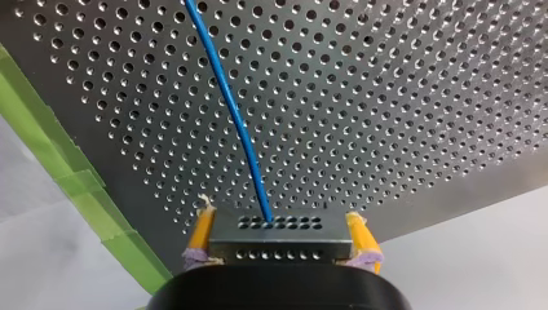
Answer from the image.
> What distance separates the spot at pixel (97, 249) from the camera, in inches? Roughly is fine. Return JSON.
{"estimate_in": 18}
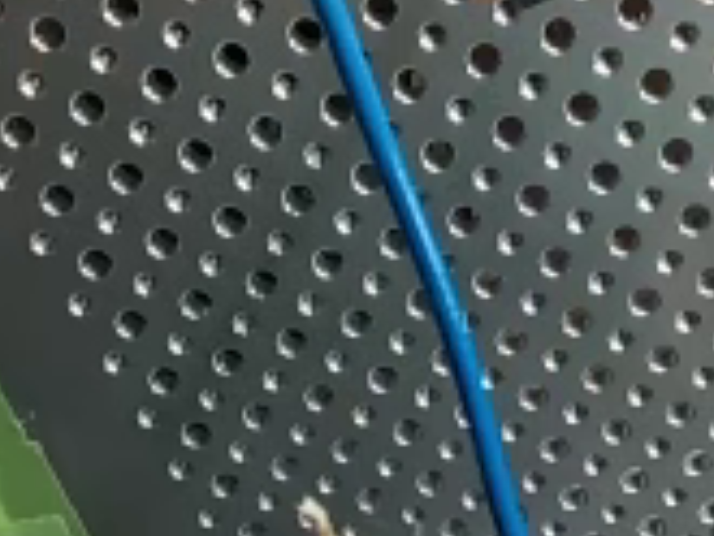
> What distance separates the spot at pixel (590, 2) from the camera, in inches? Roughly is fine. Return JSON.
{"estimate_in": 13}
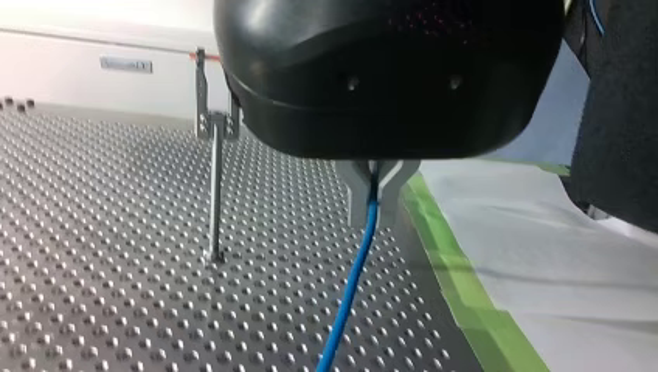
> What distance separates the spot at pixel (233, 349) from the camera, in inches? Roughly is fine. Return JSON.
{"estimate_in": 12}
